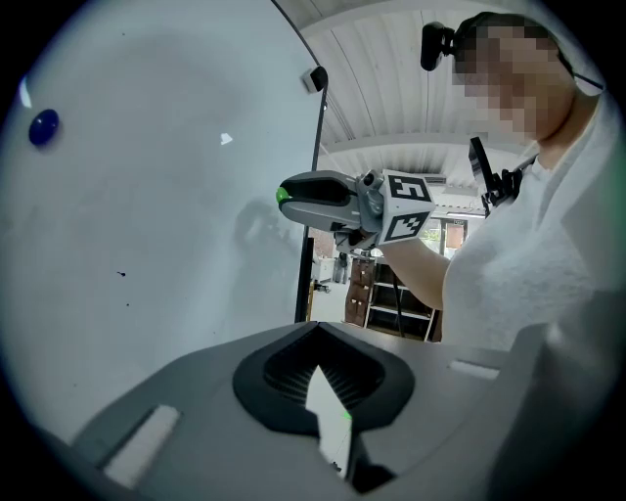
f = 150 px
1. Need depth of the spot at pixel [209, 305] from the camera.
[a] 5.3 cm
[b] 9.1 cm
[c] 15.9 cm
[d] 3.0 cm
c
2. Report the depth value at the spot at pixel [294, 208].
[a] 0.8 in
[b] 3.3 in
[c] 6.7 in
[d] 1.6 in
c
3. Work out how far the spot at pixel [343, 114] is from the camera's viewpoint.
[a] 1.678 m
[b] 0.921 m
a
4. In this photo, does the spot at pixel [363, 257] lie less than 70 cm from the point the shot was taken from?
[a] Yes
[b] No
b
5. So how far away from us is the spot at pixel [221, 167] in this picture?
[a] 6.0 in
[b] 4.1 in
a
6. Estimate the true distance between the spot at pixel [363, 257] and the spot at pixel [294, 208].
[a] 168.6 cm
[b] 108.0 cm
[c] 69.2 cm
a
